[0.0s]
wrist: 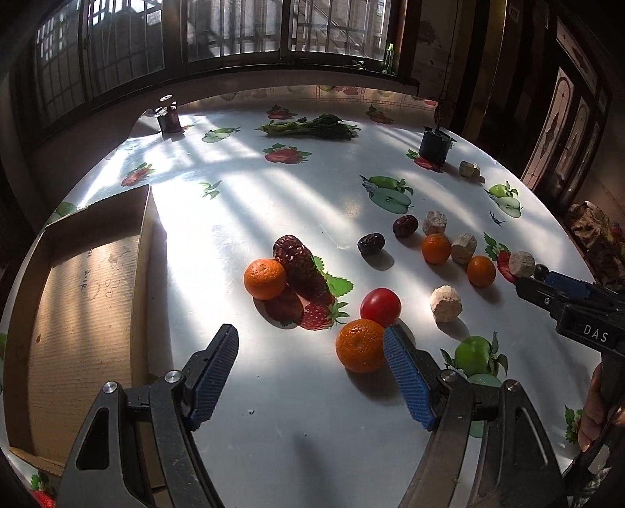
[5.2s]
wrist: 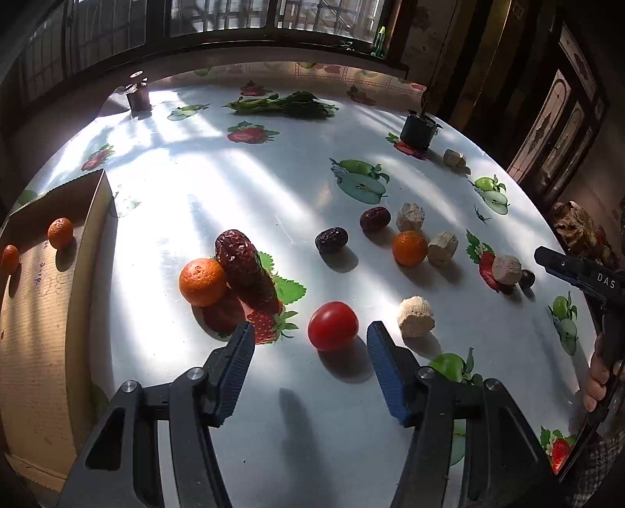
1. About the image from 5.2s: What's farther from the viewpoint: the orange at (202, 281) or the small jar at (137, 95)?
small jar
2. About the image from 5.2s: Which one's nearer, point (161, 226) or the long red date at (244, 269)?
long red date at (244, 269)
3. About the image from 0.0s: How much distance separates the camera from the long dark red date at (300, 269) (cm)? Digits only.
18.6
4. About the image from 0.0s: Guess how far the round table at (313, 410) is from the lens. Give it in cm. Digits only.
13.4
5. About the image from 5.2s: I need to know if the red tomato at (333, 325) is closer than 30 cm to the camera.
yes
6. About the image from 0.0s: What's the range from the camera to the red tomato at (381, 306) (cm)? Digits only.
16.0
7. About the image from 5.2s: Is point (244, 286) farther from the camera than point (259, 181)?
no
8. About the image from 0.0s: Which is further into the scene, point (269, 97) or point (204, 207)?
point (269, 97)
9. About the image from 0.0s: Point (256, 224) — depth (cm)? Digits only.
24.2
